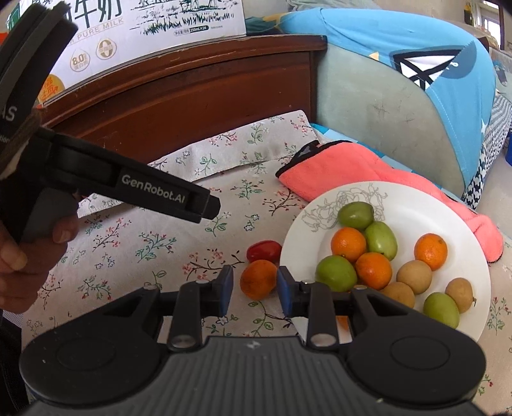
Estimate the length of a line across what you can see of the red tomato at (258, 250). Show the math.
Real size ≈ 2.9 cm
Edge pixels: (246, 250), (280, 252)
Size in the image = √((280 - 246)² + (252 - 250)²) = 34 px
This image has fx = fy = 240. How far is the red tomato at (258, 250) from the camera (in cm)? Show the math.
Depth = focal length · real size / size in the image = 240 · 2.9 / 34 = 20.5 cm
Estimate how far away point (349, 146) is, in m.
0.282
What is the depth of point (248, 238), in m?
0.231
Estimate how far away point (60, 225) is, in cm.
10.5
